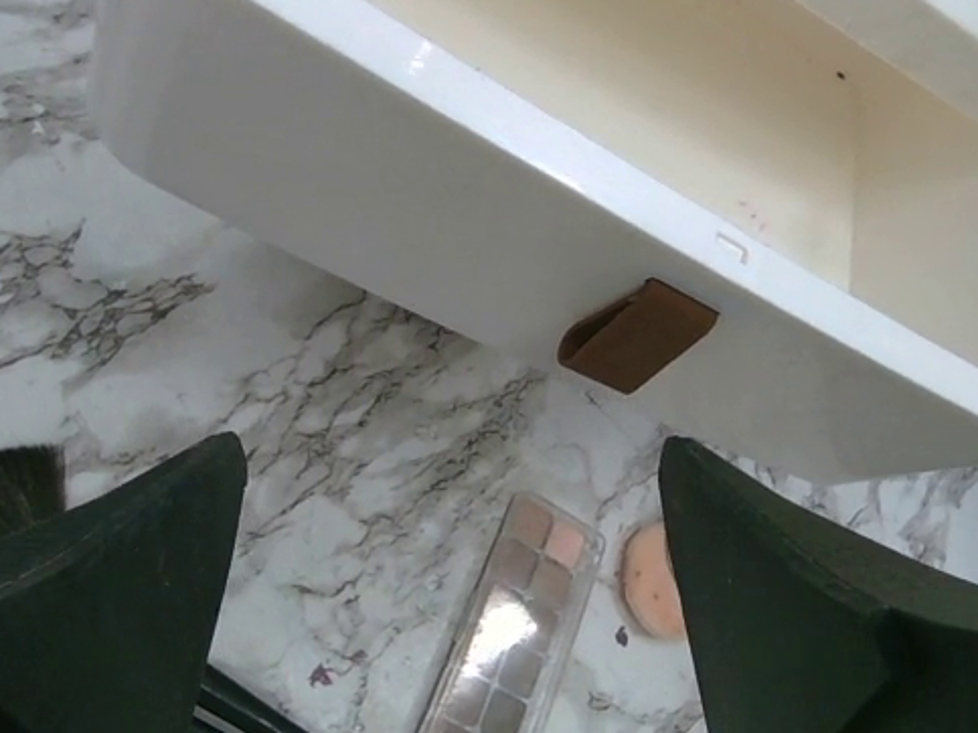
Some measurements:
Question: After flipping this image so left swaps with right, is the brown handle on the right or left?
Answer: left

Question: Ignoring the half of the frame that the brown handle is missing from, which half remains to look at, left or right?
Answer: right

